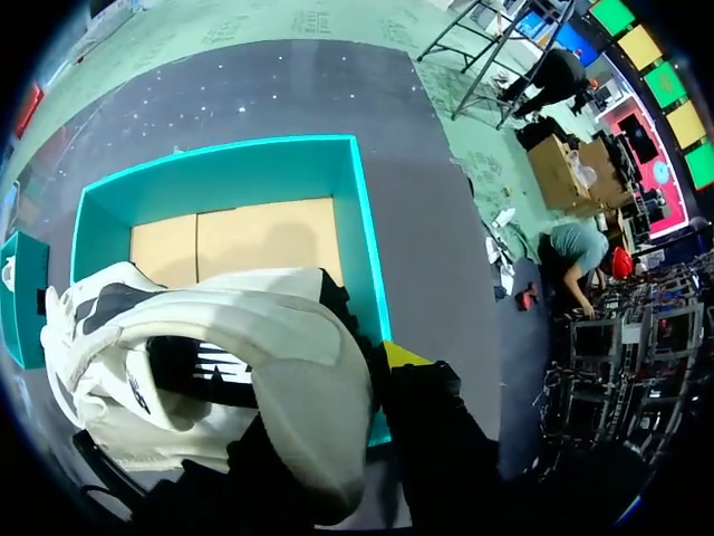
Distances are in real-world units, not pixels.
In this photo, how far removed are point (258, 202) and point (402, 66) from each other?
2.12 meters

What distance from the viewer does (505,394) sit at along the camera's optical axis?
3.990 ft

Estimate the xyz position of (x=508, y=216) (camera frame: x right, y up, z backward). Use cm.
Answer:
(102.7, 28.9, -142.1)

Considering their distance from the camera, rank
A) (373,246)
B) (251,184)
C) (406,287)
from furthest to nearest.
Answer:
(406,287) > (251,184) > (373,246)

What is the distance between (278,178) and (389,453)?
1.450ft

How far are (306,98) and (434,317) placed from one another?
5.057 ft

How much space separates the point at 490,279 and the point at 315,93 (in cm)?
157.0

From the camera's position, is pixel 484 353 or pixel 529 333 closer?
pixel 484 353

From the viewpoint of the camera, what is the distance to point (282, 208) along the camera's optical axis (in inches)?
12.67

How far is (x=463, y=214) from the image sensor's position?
411 mm

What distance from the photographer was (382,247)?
1.173 feet

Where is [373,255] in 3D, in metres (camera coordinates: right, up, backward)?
(0.009, 0.002, -0.200)

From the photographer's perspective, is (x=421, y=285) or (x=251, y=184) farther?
(x=421, y=285)

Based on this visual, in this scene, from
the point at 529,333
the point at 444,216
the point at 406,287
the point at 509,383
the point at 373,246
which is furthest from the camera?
the point at 529,333

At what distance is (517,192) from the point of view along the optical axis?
5.112 feet

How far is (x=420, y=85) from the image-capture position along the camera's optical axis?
156.8 centimetres

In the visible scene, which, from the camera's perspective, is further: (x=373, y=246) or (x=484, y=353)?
(x=484, y=353)

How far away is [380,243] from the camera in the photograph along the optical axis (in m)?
0.36

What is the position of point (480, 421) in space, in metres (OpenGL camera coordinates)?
(0.232, -0.323, -0.338)

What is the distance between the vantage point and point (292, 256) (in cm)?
31.4

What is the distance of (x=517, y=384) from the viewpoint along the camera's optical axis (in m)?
1.25

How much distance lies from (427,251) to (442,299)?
82mm

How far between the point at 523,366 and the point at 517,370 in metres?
0.08
